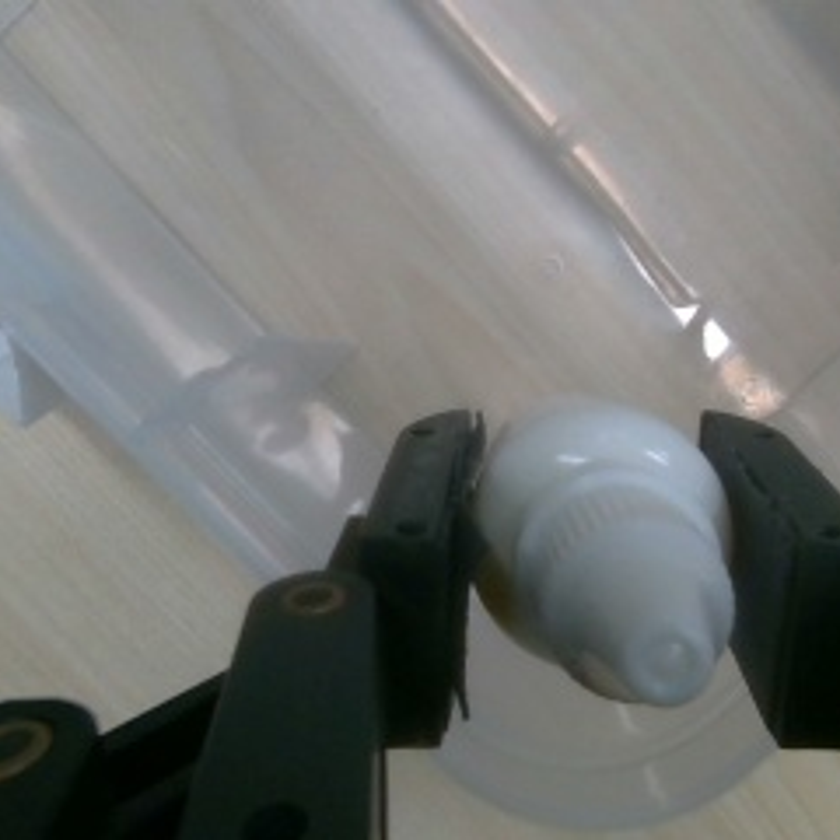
Would a 0.011 m slot accommodate the small white bottle widthwise? Answer yes or no. no
So how far away from us is the small white bottle in this picture in m? 0.074 m
